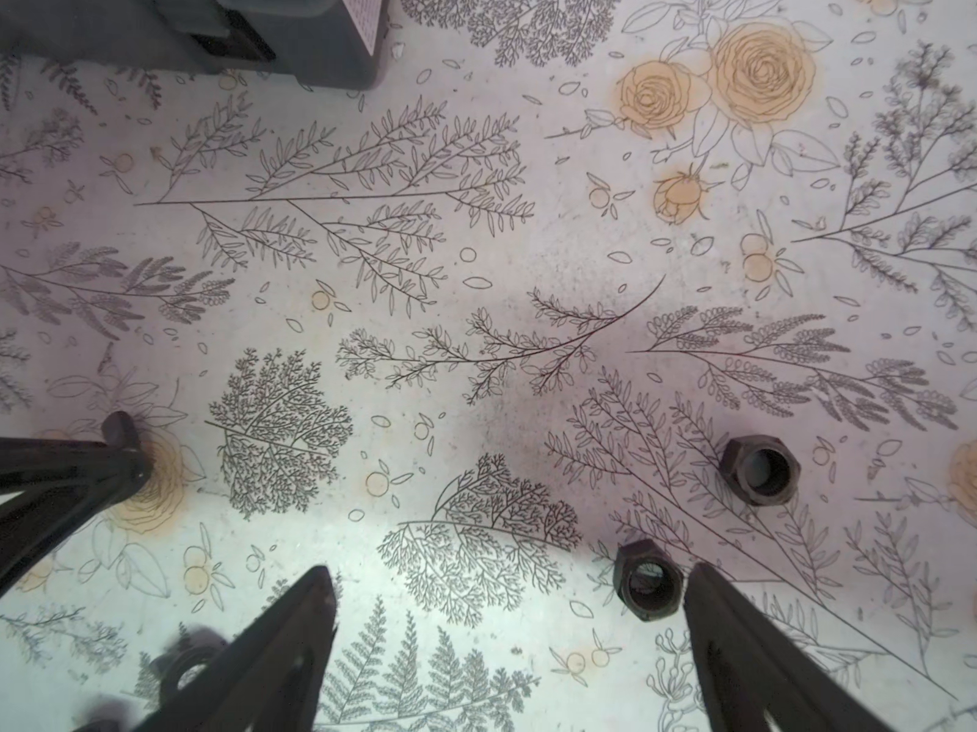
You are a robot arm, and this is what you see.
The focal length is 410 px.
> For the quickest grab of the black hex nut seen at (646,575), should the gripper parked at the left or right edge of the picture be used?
Right
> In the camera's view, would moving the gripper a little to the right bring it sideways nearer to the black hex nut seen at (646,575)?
Yes
